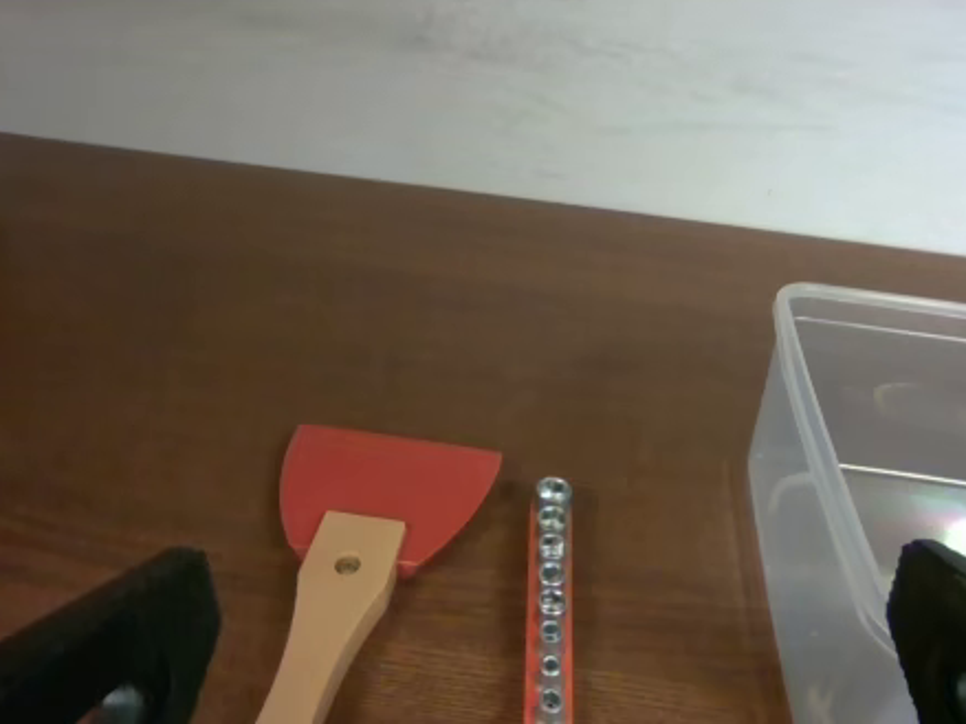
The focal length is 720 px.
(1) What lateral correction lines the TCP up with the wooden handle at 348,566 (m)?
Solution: 0.081 m to the left
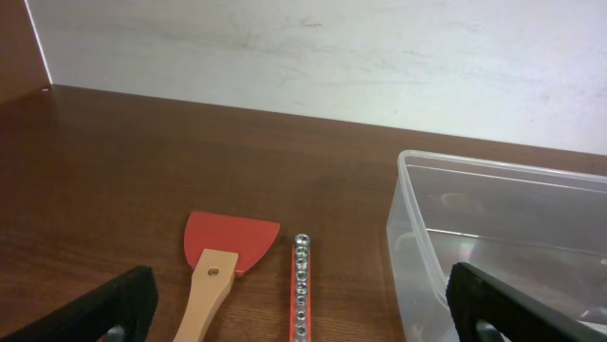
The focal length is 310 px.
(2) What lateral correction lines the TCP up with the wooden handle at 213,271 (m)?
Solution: 0.080 m to the left
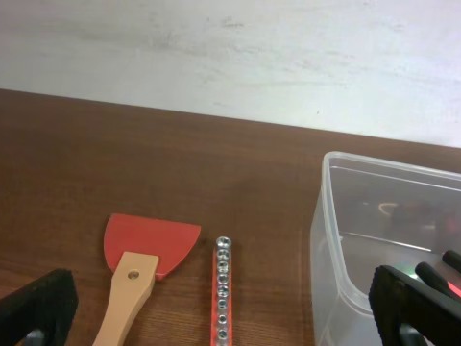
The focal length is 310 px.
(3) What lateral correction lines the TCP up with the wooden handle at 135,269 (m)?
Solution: 0.079 m to the left
